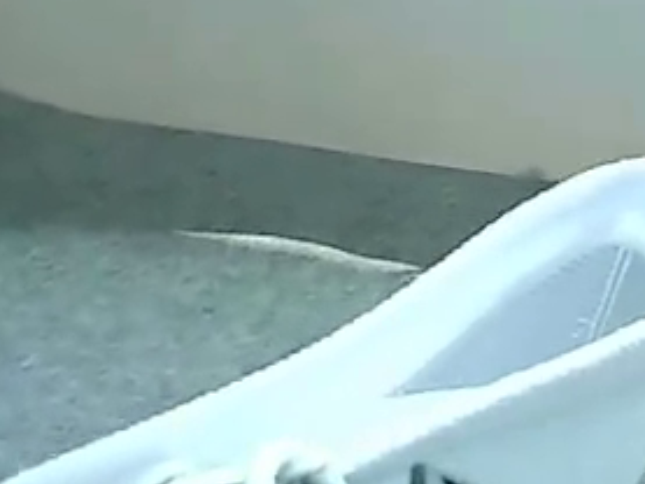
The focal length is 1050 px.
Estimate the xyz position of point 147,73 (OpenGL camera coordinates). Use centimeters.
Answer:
(-10.0, 9.8, -63.4)

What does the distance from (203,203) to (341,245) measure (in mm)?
102

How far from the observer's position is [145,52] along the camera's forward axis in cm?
62.5

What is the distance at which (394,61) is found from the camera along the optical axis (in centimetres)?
53.4

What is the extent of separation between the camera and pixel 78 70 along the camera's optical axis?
0.670m

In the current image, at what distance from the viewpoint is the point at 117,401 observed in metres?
0.460

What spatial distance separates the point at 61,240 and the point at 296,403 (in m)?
0.480

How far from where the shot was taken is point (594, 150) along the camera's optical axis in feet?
1.641

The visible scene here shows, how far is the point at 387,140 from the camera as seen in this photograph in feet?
1.849

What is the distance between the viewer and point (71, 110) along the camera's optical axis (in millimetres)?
699

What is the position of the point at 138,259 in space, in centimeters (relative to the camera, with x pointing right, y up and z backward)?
(-9.4, -0.9, -55.8)

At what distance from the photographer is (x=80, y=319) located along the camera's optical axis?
52.2 cm

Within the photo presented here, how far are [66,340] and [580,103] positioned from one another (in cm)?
26.6

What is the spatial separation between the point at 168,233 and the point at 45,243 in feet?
0.234

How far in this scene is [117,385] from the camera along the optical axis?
18.50 inches

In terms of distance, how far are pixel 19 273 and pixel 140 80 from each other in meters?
0.140

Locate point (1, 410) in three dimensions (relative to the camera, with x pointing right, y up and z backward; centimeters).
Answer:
(-13.8, -7.3, -47.4)

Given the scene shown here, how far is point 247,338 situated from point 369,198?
0.120 metres
